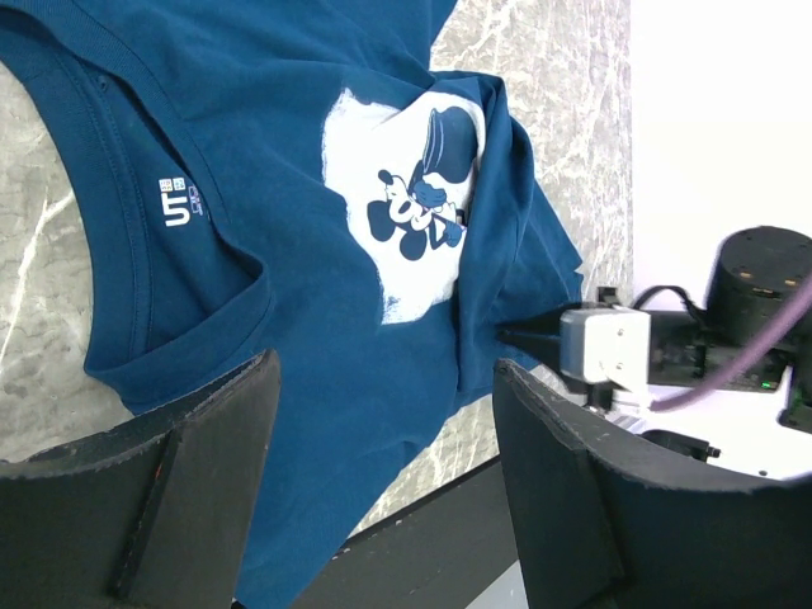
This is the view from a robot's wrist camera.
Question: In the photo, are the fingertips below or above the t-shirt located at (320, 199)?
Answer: below

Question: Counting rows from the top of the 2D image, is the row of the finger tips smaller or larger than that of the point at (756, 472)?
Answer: smaller

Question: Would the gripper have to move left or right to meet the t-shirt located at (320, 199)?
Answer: left

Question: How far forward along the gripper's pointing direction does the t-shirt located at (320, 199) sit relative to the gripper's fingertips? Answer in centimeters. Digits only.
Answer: 15.9

